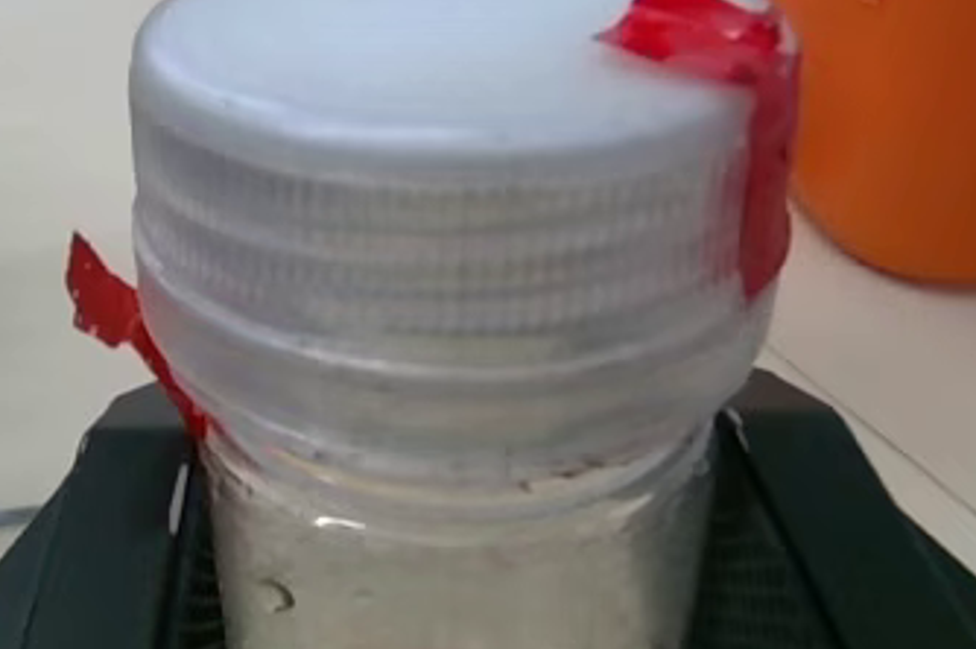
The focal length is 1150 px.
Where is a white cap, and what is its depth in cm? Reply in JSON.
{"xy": [439, 223], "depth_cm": 5.7}
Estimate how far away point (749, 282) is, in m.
0.07
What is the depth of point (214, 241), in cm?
6.2
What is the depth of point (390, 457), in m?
0.06
